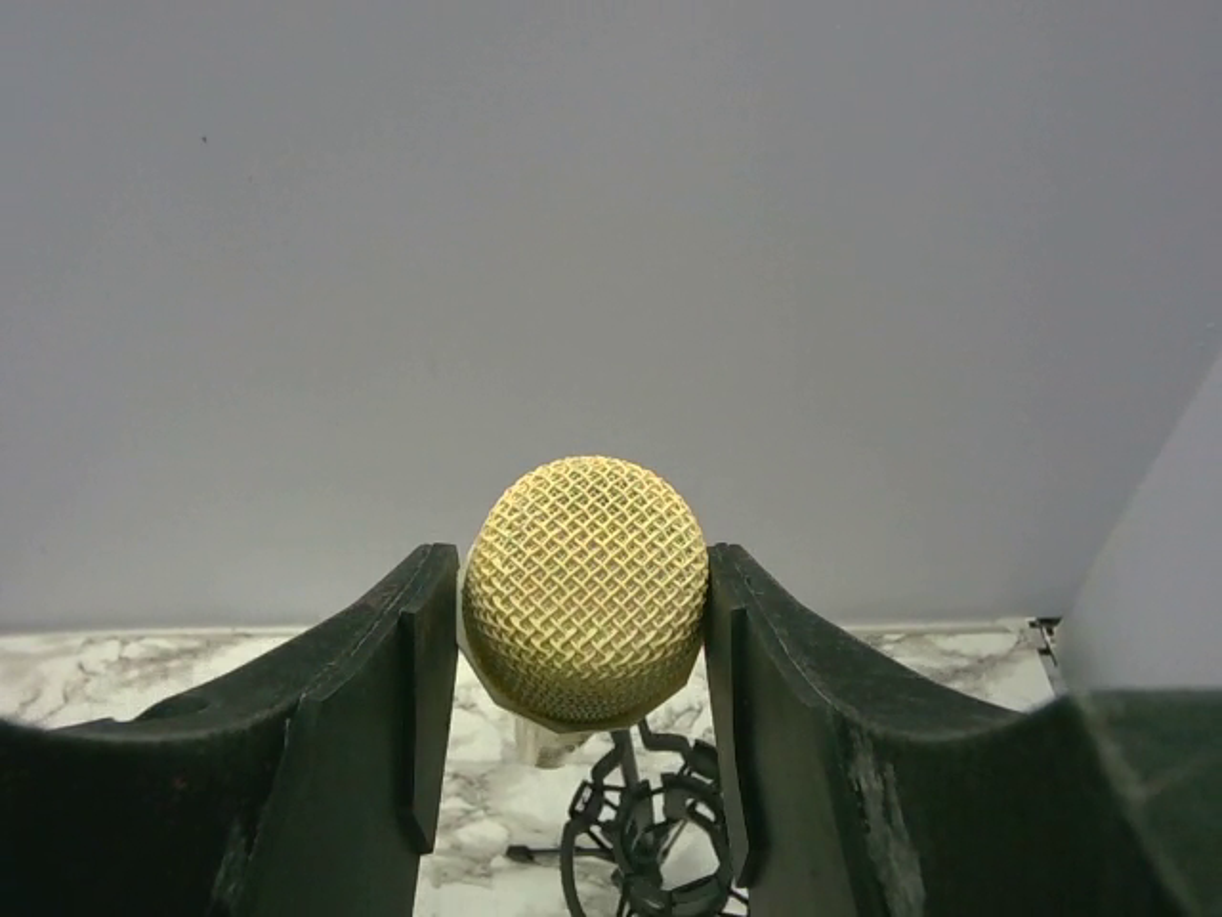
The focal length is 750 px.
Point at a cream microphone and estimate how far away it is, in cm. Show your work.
Location: (583, 577)
Opposite edges: (467, 659), (701, 534)
Size in the image = √((701 - 467)² + (659 - 534)²) = 265 px
Physical size ≈ 4.7 cm
Distance = focal length × physical size / size in the image = 750 × 4.7 / 265 = 13.3 cm
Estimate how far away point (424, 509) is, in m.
0.650
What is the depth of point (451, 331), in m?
0.520
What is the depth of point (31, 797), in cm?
4.0
